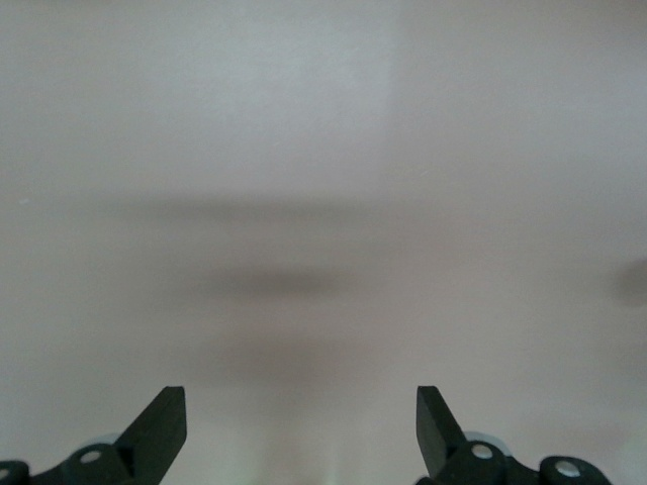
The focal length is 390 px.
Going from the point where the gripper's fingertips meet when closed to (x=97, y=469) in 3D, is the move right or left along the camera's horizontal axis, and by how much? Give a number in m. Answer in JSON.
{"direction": "left", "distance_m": 0.048}

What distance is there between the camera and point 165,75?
44.4 centimetres

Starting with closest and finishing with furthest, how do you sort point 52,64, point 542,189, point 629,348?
1. point 52,64
2. point 542,189
3. point 629,348

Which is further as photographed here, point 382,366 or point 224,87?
point 382,366

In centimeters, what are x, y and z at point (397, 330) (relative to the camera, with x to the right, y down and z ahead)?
(10.7, 12.7, 59.0)

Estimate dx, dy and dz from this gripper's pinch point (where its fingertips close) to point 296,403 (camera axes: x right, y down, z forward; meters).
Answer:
(-0.037, 0.184, 0.449)

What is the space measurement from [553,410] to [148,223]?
0.72 m

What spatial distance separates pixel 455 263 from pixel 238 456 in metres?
0.46

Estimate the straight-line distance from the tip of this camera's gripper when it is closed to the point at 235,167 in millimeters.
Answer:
375

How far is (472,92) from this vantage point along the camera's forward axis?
19.21 inches

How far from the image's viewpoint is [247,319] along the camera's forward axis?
557mm

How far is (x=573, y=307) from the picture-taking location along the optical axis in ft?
2.01

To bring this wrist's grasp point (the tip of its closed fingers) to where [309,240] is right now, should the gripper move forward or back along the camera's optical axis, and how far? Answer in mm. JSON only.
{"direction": "forward", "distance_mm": 365}

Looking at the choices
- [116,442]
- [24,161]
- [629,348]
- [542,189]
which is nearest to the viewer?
[116,442]

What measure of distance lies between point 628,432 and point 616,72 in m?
0.64

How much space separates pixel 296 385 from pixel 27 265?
1.315 feet

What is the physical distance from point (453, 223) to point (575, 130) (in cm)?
20.1

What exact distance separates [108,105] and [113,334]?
0.998ft

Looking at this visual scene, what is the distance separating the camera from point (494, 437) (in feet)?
2.25

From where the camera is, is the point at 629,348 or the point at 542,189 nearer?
the point at 542,189

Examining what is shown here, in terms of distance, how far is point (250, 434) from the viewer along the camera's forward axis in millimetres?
624

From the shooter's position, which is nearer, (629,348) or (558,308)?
(558,308)

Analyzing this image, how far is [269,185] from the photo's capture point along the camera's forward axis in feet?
1.64

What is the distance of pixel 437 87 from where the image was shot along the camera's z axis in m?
0.48

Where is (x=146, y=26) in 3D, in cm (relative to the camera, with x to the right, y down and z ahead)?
(-19.9, -24.2, 42.7)

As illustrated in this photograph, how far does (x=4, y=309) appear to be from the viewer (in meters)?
0.51

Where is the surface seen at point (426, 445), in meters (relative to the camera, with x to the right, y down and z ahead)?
(0.034, 0.067, 0.132)
